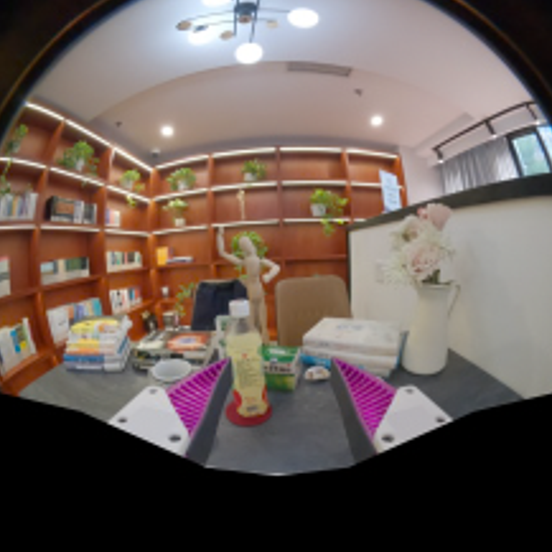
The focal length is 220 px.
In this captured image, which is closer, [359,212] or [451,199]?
[451,199]

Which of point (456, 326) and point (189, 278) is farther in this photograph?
point (189, 278)

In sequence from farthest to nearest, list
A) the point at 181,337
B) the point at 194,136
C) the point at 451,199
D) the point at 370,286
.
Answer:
the point at 194,136
the point at 370,286
the point at 181,337
the point at 451,199

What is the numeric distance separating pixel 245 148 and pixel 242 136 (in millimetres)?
162

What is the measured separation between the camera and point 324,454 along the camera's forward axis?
233 millimetres

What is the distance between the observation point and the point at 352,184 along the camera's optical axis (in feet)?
7.655

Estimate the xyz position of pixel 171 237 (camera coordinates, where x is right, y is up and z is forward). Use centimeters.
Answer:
(-129.3, 46.9, 251.5)

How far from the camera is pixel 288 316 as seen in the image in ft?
3.726

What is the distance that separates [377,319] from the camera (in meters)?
1.002

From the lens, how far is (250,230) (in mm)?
2494

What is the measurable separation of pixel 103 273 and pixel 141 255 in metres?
0.877

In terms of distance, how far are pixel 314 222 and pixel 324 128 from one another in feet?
3.707

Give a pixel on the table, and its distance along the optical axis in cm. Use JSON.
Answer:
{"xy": [298, 443], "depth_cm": 26.4}

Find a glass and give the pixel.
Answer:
(171, 370)

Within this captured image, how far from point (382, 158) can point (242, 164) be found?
1.803m

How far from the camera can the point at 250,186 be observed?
2353 millimetres

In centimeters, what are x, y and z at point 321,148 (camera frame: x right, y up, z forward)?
(52.6, 146.9, 223.0)

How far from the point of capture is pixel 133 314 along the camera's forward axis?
217.4cm

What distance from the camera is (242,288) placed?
1.145 meters
